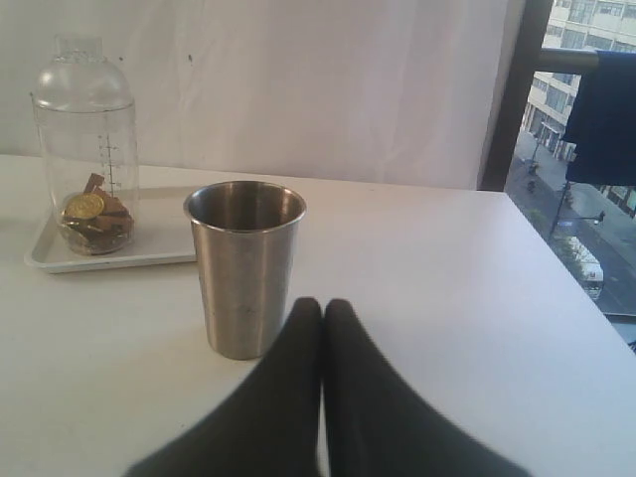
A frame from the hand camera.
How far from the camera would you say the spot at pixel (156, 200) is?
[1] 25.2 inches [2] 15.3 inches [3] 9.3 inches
1
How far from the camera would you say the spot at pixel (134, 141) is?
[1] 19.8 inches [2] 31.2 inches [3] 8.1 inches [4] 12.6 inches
1
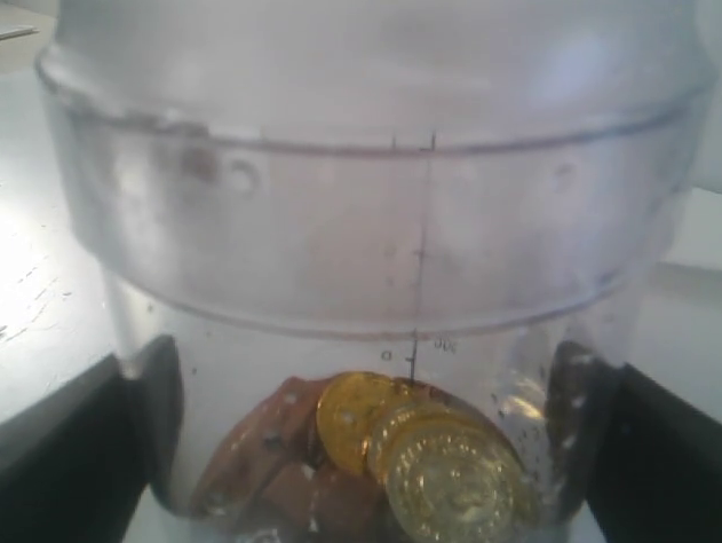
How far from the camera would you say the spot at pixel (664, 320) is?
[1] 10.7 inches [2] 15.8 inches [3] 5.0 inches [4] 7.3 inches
1
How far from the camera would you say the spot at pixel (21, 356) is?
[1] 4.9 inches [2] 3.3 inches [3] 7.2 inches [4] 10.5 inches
4
